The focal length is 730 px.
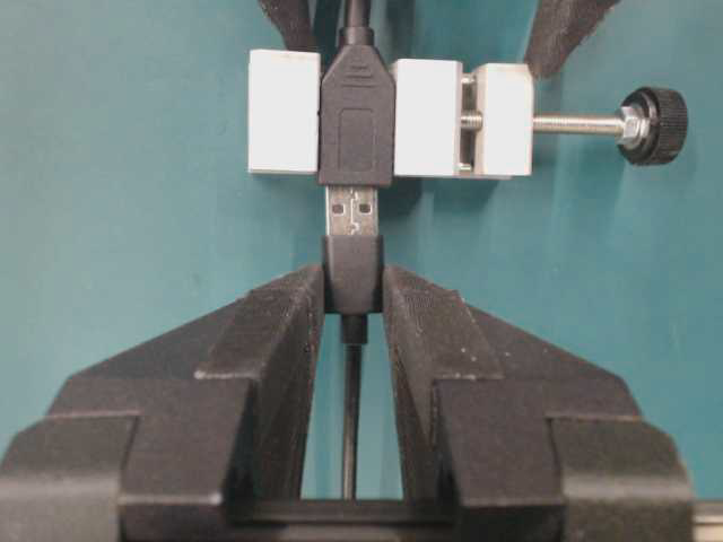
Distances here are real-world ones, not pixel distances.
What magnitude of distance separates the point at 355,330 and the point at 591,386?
0.293 ft

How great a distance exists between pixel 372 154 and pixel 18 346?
91 millimetres

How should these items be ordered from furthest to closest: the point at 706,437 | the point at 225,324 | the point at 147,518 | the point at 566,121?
the point at 706,437
the point at 566,121
the point at 225,324
the point at 147,518

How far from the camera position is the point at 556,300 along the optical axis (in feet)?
0.612

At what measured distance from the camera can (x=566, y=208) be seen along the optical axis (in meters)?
0.186

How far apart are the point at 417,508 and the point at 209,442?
0.072 feet

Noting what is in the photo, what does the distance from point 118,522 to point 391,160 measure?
11.2 centimetres

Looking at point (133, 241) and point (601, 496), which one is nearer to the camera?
point (601, 496)

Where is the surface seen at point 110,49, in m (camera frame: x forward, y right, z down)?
(0.164, -0.055, -0.052)

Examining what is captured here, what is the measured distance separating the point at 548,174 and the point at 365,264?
0.180 ft

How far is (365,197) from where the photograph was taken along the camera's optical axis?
0.541 feet

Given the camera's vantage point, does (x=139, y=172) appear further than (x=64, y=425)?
Yes

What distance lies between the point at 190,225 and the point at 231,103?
3.0cm

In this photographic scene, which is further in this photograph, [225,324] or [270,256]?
[270,256]

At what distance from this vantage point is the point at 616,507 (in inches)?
2.64

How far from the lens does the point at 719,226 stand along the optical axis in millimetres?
192

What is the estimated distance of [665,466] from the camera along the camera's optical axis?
0.071 m

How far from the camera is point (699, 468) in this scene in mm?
195

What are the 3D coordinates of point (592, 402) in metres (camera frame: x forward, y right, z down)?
(0.081, 0.026, 0.013)

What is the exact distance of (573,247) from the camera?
186 mm

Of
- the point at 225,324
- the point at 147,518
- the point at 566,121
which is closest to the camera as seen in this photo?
the point at 147,518

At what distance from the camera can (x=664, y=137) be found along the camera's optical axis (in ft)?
0.553

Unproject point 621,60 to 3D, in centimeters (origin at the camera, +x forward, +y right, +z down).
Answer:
(18.5, 6.7, -5.6)
